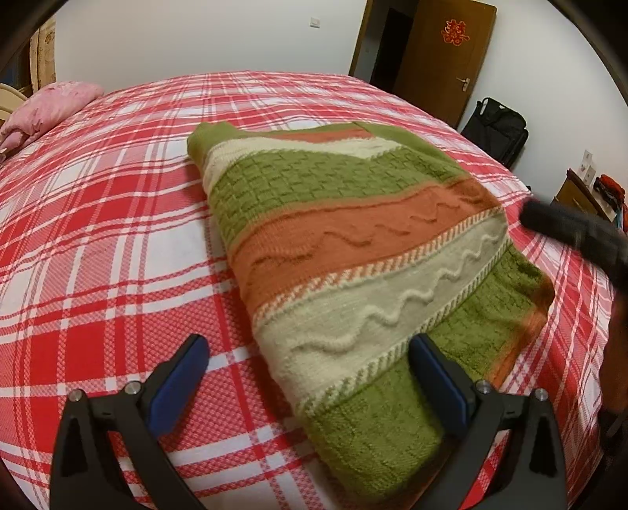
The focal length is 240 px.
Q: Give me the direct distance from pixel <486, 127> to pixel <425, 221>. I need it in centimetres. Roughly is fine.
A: 224 cm.
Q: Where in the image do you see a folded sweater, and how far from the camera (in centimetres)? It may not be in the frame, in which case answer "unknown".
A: <353, 251>, 10 cm
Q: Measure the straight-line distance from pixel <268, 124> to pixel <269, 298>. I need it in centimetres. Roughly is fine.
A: 30 cm.
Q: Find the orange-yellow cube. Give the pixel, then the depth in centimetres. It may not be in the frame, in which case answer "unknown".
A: unknown
